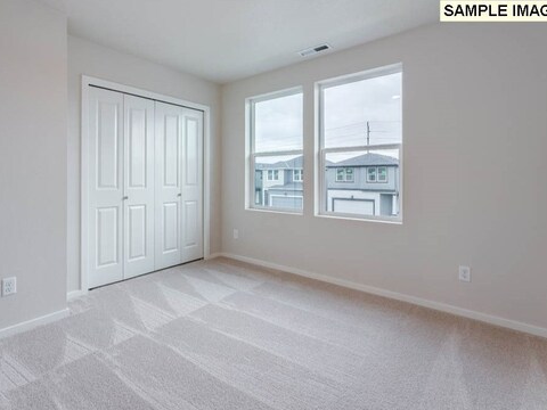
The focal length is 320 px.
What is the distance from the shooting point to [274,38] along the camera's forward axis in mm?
2955

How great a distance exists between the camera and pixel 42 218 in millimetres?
2331

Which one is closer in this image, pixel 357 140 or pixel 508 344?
pixel 508 344

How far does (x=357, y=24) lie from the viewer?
2735mm

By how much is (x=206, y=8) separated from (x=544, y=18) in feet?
7.45

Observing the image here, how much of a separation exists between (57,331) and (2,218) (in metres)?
0.89

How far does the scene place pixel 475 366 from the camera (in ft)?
6.42

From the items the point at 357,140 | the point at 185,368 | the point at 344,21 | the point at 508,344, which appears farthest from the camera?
the point at 357,140

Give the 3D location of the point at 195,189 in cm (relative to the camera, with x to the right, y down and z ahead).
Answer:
(-103, -20, 413)

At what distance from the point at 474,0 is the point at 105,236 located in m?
3.59

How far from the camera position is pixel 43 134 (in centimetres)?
231

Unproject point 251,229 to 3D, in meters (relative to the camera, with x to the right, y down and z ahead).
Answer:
(-0.30, 0.32, 4.13)

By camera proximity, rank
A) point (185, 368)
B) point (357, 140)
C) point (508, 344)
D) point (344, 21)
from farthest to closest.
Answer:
point (357, 140) → point (344, 21) → point (508, 344) → point (185, 368)

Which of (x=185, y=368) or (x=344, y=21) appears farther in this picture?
(x=344, y=21)

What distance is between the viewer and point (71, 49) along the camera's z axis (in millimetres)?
2781

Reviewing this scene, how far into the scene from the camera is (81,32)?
2.75 meters

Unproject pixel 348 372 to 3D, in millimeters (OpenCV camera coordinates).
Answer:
(420, 958, 1852)

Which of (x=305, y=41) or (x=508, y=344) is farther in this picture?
(x=305, y=41)

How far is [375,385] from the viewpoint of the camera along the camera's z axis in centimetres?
175

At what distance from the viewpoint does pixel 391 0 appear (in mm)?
2393

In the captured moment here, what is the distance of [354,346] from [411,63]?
2375 mm

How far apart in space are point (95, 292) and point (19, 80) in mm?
1899

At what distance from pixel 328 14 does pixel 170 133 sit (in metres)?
2.14
